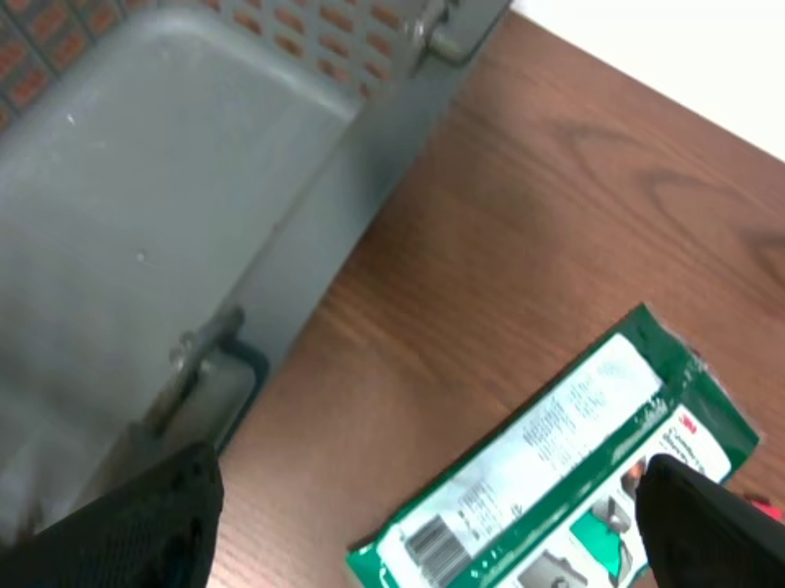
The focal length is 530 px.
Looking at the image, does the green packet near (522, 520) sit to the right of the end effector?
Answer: yes
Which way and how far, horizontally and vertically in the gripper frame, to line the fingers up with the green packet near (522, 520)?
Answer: It's 6.7 cm to the right and 22.1 cm down in the gripper's frame.
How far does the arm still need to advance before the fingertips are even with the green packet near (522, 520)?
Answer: Estimated 18.2 cm.
